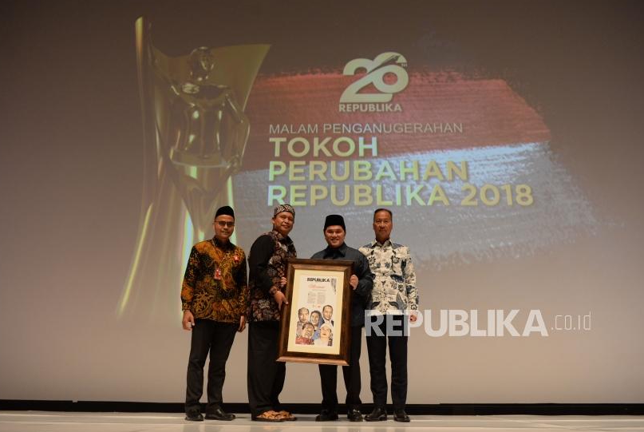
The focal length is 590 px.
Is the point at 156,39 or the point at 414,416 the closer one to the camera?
the point at 414,416

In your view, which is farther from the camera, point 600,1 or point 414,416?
point 600,1

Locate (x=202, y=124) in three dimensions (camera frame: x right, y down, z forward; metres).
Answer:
(-0.93, -0.71, 4.55)

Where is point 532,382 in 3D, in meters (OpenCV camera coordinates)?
(1.50, 1.18, 4.19)

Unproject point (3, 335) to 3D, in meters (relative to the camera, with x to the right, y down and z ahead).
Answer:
(-2.38, 0.90, 4.38)

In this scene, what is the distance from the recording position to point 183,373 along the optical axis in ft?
14.0

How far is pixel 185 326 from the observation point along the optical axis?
3.19 m

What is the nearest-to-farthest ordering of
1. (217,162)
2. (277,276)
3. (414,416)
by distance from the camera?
(277,276) → (414,416) → (217,162)

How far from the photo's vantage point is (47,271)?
14.6 feet

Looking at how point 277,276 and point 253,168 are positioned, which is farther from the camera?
point 253,168

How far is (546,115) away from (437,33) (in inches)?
41.9

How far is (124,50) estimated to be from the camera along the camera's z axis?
15.5 ft

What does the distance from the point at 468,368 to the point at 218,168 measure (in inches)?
93.4

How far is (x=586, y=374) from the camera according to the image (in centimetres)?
421

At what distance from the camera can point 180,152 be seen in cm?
453

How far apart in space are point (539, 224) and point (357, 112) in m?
1.61

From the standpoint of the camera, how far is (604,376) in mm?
4223

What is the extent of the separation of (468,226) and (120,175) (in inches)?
106

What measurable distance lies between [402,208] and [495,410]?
61.6 inches

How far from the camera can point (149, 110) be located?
4618 millimetres

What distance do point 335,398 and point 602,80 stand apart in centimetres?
327

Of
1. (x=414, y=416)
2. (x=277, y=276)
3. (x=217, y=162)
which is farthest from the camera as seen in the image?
(x=217, y=162)

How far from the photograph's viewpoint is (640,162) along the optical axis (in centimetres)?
452
